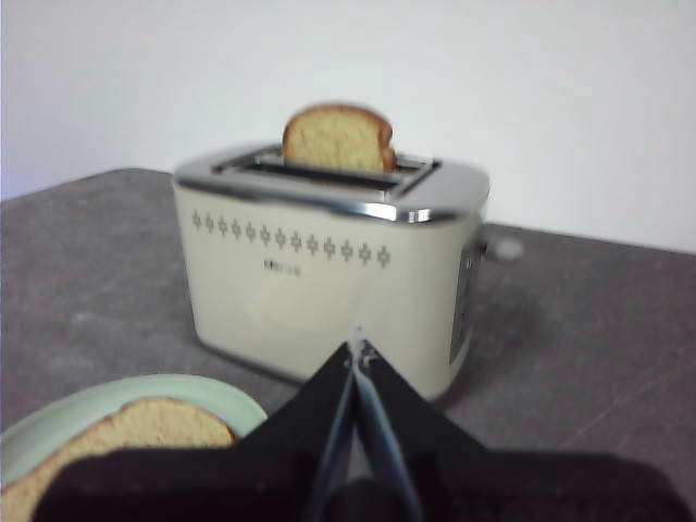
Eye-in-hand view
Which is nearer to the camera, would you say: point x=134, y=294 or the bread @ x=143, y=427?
bread @ x=143, y=427
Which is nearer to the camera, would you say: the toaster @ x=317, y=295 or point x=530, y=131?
toaster @ x=317, y=295
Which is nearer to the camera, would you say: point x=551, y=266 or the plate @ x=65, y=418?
plate @ x=65, y=418
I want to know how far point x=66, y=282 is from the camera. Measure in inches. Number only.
23.4
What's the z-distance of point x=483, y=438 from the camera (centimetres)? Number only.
37.6
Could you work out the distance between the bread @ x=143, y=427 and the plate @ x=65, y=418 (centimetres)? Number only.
6.2
